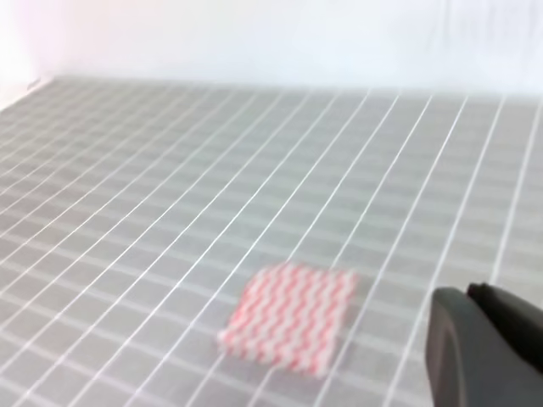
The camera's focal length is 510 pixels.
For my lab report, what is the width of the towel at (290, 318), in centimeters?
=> 10.3 cm
